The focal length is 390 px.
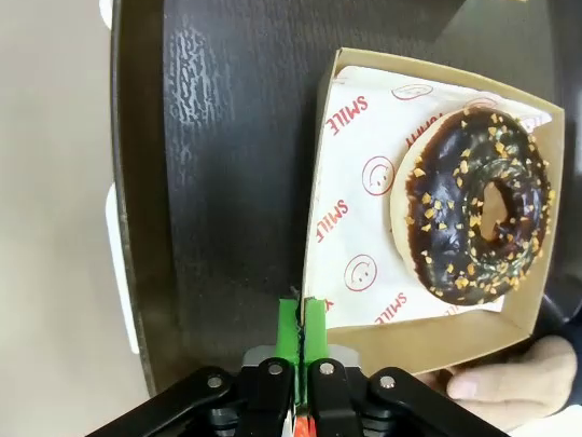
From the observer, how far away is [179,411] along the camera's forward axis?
0.280ft

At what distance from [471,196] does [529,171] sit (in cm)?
3.9

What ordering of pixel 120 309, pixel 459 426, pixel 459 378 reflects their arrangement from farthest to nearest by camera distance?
pixel 120 309 → pixel 459 378 → pixel 459 426

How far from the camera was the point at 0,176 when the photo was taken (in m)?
0.306

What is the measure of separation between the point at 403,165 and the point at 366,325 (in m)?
0.078

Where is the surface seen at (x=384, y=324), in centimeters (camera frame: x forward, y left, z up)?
(18.5, -4.6, -5.2)

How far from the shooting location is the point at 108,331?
0.363 metres

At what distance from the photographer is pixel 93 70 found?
0.313 metres

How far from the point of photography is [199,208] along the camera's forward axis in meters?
0.164

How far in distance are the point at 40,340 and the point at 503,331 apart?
1.394 ft

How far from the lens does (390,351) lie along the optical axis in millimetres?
171

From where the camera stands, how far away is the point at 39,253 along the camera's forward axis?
330mm

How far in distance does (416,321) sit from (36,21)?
408 millimetres

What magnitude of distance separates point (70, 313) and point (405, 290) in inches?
13.15

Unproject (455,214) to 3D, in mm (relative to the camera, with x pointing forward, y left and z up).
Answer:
(153, -69, 2)

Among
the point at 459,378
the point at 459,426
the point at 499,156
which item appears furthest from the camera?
the point at 459,378

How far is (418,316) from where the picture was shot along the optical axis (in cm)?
19.0

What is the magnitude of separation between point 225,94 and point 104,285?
0.277m

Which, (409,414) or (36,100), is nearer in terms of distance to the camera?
(409,414)

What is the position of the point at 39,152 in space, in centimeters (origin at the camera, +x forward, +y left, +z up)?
(31.4, 23.9, 6.2)

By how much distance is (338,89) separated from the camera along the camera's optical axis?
0.503 feet

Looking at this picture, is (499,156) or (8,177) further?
(8,177)
